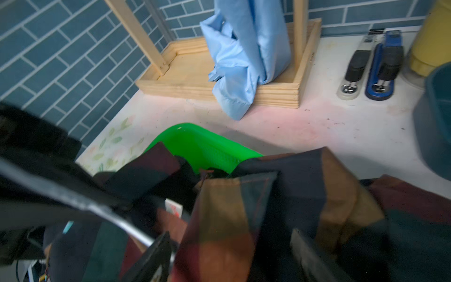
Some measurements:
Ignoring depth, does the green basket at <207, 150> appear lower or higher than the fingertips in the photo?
higher

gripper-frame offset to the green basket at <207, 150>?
left by 1.5 inches, then down by 1.7 inches, then forward by 7.3 inches

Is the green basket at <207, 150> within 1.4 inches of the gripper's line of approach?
no

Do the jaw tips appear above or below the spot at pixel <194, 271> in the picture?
above

